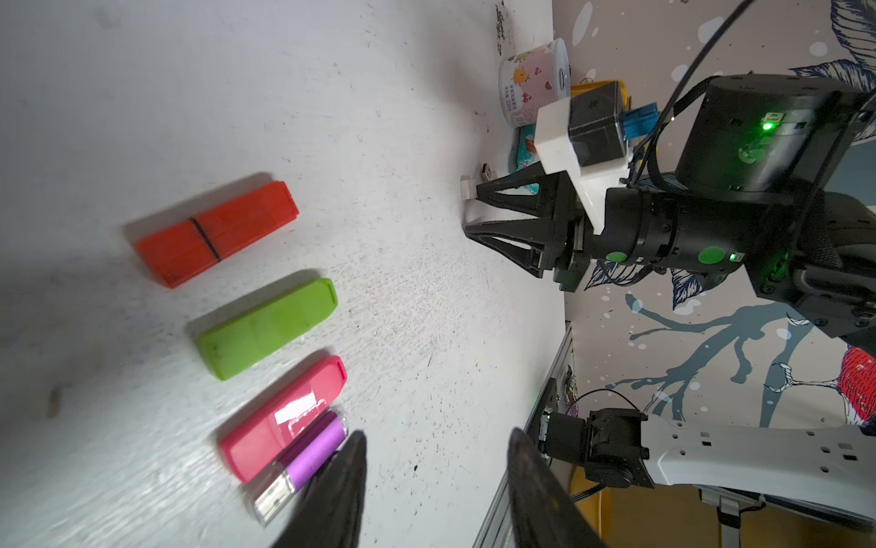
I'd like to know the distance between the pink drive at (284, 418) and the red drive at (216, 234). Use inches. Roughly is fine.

Looks like 3 in.

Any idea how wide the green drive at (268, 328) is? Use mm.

Somewhere near 20 mm.

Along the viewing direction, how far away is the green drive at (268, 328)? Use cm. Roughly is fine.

The camera is 13 cm from the green drive at (268, 328).

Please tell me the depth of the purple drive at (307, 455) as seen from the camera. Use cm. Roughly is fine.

Maybe 14 cm.

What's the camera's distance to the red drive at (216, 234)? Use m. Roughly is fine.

0.11 m, roughly.

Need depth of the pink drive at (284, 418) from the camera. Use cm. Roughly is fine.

About 13 cm from the camera.

